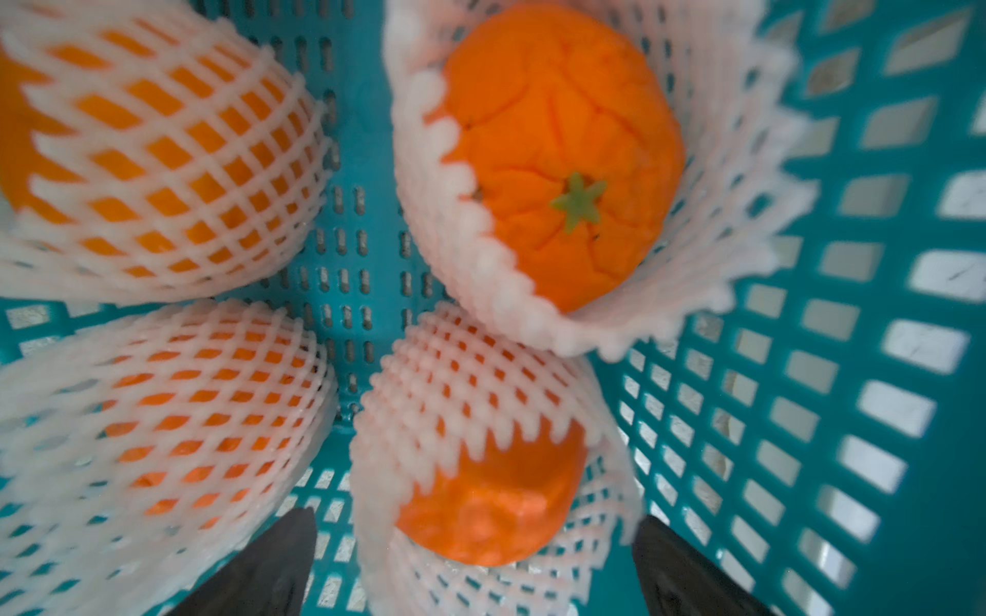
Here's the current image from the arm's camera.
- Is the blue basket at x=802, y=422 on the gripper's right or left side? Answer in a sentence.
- The answer is right.
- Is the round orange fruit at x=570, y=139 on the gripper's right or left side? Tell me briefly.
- The round orange fruit at x=570, y=139? right.
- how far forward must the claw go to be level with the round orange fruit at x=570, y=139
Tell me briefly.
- 1.3 cm.
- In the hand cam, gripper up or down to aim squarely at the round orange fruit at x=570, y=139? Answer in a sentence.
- Shift up, then it points at the round orange fruit at x=570, y=139.
